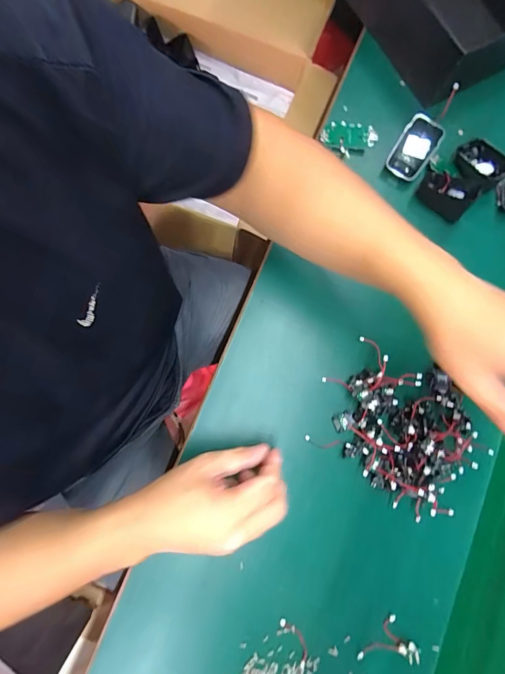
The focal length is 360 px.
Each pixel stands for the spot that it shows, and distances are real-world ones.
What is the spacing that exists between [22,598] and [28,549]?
41mm

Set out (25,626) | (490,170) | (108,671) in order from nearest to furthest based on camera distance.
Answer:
(108,671) → (490,170) → (25,626)

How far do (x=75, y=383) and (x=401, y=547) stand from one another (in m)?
0.394

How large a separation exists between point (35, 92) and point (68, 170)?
39mm

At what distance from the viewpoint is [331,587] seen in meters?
0.399

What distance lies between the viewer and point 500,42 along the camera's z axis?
438 mm

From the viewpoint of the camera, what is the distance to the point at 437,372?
1.364ft

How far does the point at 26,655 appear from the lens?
849 mm

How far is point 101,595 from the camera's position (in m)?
0.996

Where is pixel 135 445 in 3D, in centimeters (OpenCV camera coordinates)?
(-16.9, 15.7, 51.9)

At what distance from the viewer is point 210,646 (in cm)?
38.7

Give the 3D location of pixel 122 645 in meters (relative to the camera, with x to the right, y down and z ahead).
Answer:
(-0.141, 0.334, 0.389)

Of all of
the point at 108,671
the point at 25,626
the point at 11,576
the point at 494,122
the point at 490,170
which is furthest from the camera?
the point at 25,626

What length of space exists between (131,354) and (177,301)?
0.326 feet

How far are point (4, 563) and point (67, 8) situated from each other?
1.294 ft

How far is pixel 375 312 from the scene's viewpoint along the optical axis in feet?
1.530

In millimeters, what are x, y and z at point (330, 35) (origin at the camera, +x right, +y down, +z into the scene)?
(176, -678, 806)

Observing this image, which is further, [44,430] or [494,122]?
[494,122]

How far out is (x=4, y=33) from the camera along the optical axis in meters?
0.165

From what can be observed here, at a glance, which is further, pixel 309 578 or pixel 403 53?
pixel 403 53

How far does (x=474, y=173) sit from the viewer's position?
45.5 cm

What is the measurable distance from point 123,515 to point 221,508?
0.291 feet

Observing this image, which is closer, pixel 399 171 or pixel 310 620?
pixel 310 620
